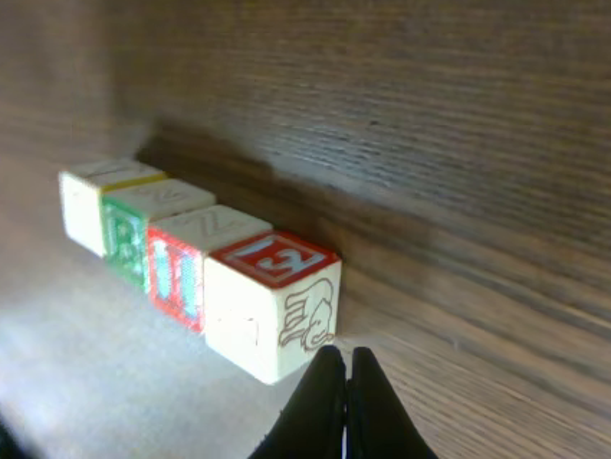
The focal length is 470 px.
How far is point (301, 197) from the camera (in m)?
0.150
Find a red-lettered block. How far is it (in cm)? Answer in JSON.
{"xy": [275, 272], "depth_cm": 13.0}
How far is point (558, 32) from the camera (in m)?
0.096
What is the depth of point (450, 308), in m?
0.125
